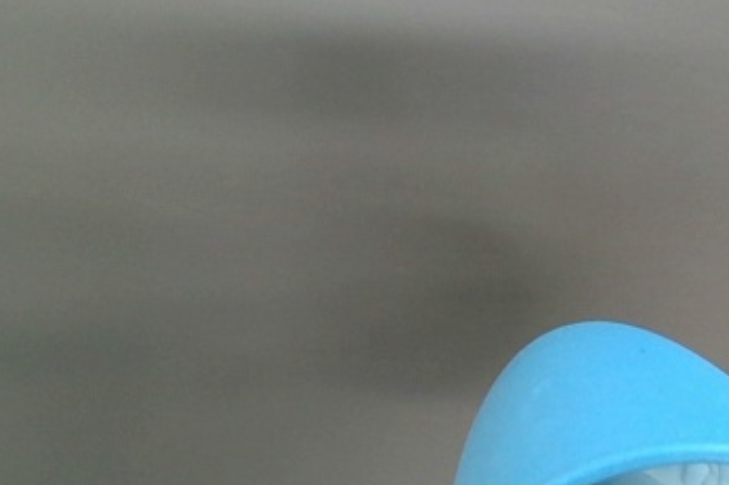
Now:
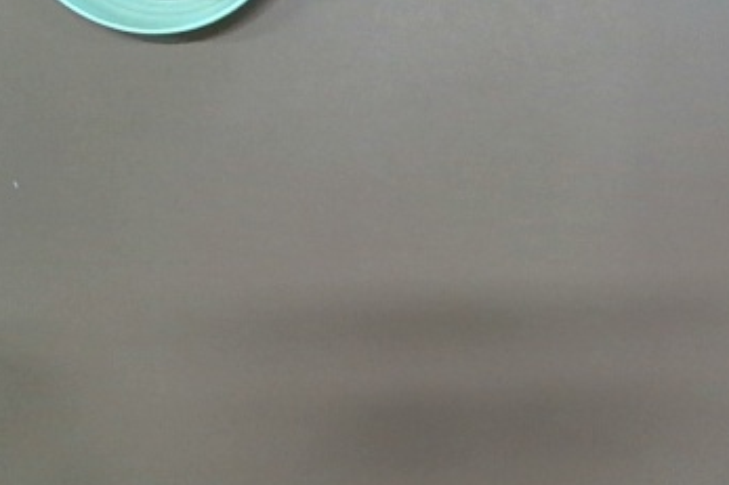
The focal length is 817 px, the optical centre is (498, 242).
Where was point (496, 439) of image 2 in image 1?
out of view
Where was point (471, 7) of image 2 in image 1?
out of view
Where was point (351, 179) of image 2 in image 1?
out of view
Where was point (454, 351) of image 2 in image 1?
out of view
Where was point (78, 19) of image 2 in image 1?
out of view
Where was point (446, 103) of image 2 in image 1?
out of view
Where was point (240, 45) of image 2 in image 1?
out of view
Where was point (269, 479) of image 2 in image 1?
out of view
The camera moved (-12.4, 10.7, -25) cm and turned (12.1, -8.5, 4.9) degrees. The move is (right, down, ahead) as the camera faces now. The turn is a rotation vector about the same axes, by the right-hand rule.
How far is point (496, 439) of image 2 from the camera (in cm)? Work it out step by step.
Match in image 1: out of view, so can't triangulate
Depth ≈ 60.5 cm
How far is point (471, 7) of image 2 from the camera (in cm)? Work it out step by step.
Match in image 1: out of view, so can't triangulate
Depth ≈ 55.7 cm
